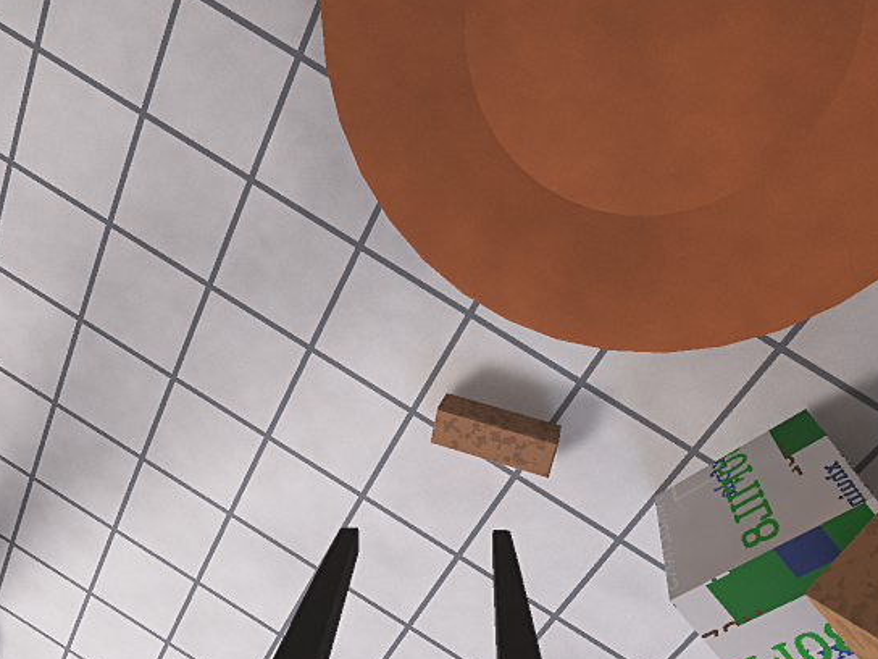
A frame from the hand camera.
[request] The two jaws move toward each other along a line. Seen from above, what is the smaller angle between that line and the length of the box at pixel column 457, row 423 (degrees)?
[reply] 11°
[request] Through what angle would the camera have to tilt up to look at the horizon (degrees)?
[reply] 66°
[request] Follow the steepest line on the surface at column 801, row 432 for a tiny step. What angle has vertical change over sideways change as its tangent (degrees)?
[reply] 90°
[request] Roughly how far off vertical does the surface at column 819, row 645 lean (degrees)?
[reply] 90°
